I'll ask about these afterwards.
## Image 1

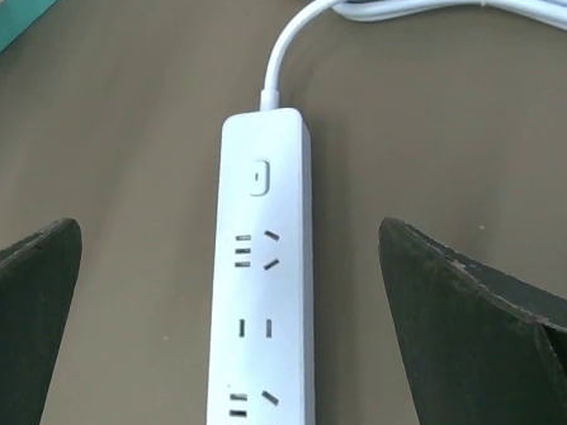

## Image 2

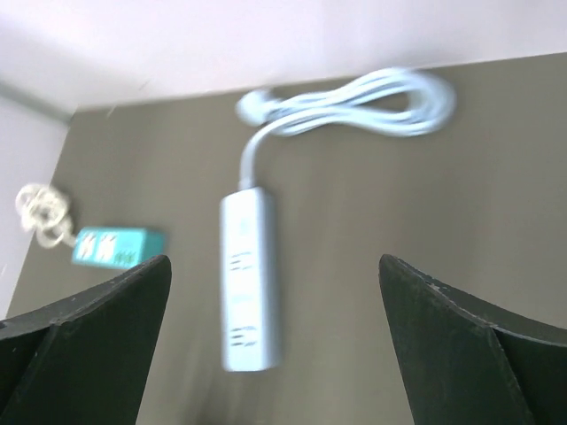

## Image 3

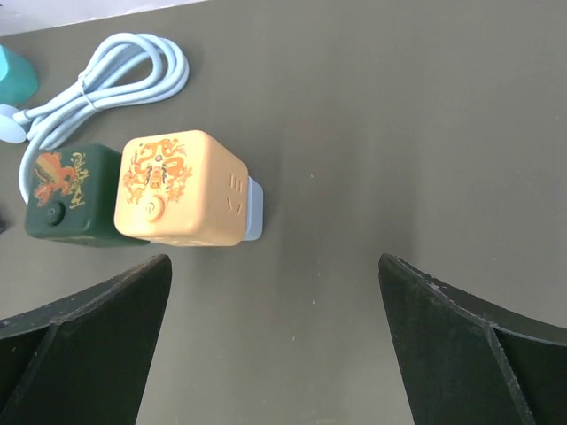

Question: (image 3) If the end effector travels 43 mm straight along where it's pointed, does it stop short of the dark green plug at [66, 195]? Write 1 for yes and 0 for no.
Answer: 1

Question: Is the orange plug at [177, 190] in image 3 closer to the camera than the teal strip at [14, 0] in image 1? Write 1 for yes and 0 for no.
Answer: 1

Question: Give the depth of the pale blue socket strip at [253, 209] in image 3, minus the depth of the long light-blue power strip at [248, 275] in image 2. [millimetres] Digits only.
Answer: -91

